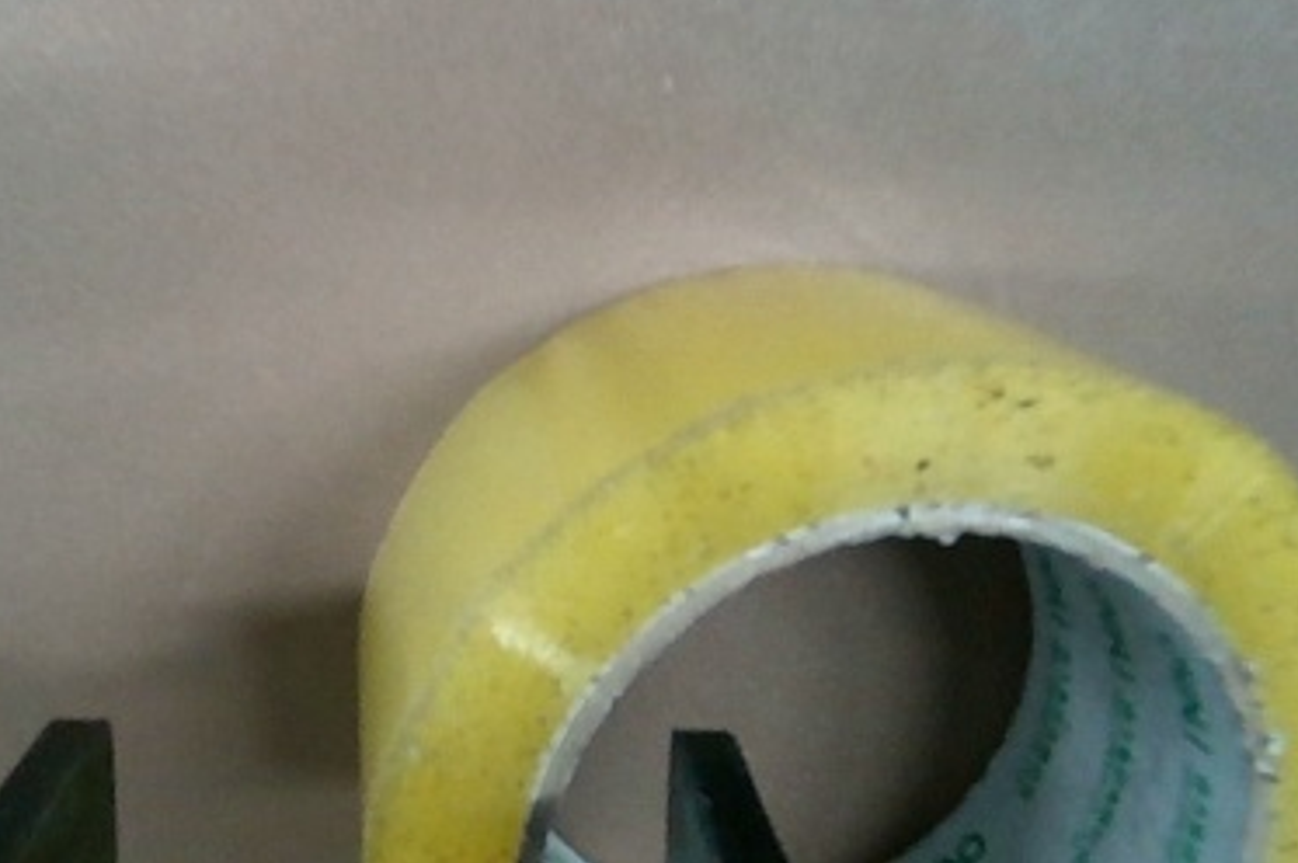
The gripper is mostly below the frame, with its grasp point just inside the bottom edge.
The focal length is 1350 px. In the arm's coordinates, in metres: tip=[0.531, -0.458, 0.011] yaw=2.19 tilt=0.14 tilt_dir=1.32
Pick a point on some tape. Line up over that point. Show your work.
Tape: at (1195, 795)
Spot straight below the gripper: (389, 834)
Gap right in the picture ≈ 0.088 m
Gap up in the picture ≈ 0.013 m
Picture right, in the arm's axes = (cos(yaw), sin(yaw)) = (cos(2.19), sin(2.19)) = (-0.580, 0.814)
Picture up, in the arm's axes = (-sin(yaw), cos(yaw)) = (-0.814, -0.580)
Move = gap right × picture right + gap up × picture up = 0.088 × (-0.580, 0.814) + 0.013 × (-0.814, -0.580) = (-0.062, 0.064) m
New position = tip + move = (0.531, -0.458) + (-0.062, 0.064) = (0.469, -0.394) m
Length of the move = √((-0.062)² + 0.064²) = 0.089 m
Lined up already (within 0.02 m)? 0.089 ≥ 0.02, so no
